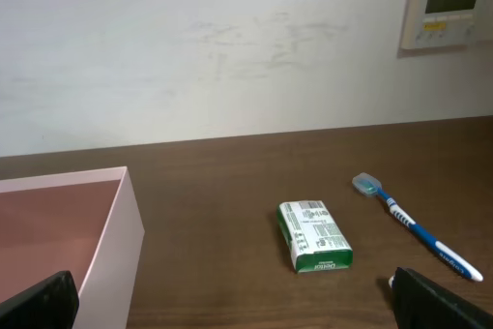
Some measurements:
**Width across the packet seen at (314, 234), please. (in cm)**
It's about 5.7 centimeters across.

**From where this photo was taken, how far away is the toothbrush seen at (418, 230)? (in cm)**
I'd say 33.9 centimeters.

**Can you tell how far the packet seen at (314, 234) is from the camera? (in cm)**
Estimated at 32.0 centimeters.

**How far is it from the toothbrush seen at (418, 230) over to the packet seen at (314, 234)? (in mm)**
Around 120 millimeters.

